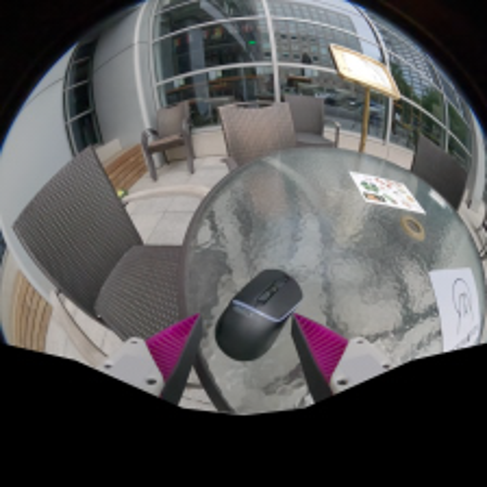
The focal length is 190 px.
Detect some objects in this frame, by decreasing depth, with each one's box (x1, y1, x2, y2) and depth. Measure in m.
- brown wicker chair: [141, 102, 193, 180]; 2.177 m
- wooden bench: [104, 143, 148, 189]; 2.125 m
- brown wicker chair: [285, 93, 341, 148]; 1.810 m
- brown wicker chair: [220, 102, 296, 170]; 1.040 m
- colorful printed sheet: [350, 172, 426, 213]; 0.382 m
- black computer mouse: [215, 270, 302, 361]; 0.175 m

